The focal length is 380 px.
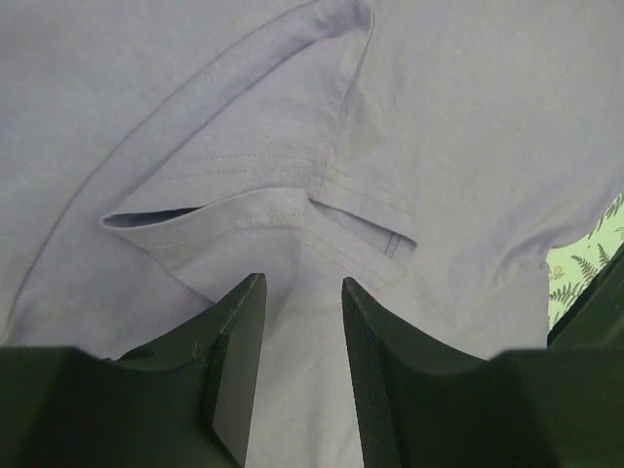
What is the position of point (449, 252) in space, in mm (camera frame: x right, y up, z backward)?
(91, -9, -239)

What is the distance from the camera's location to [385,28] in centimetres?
19.0

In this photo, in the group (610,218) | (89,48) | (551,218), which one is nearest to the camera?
(89,48)

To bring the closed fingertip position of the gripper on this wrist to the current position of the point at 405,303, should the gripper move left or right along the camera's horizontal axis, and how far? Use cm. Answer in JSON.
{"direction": "right", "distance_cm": 6.4}

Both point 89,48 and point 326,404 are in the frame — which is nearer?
point 89,48

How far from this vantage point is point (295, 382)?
0.224 meters

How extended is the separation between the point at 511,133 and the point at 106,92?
22.3cm

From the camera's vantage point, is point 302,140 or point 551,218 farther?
point 551,218

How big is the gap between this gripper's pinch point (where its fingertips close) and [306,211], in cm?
5.9

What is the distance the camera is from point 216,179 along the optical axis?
0.176 m

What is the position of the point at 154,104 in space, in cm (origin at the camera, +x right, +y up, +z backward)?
(-6.4, 5.7, -16.3)

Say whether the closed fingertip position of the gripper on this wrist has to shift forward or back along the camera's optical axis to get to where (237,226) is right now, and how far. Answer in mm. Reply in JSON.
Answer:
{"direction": "forward", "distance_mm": 34}

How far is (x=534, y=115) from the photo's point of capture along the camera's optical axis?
0.776ft

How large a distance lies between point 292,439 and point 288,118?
0.188 metres

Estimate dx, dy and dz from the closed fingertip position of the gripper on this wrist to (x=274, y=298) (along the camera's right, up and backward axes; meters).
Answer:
(-0.014, -0.014, -0.053)

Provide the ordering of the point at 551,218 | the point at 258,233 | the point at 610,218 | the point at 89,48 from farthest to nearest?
the point at 610,218
the point at 551,218
the point at 258,233
the point at 89,48

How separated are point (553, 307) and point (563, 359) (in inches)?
12.19

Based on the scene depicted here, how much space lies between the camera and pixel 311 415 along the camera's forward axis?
235 millimetres

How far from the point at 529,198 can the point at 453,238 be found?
6.5cm

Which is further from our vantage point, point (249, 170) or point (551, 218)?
point (551, 218)

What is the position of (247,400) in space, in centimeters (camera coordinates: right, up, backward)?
(-1.7, -4.8, -11.2)

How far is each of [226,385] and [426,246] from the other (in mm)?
177

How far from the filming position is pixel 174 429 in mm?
58

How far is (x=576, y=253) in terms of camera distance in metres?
0.284

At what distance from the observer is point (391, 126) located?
20.4cm

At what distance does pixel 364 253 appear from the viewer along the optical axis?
21.8 cm

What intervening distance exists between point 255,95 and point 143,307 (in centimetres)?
11.4
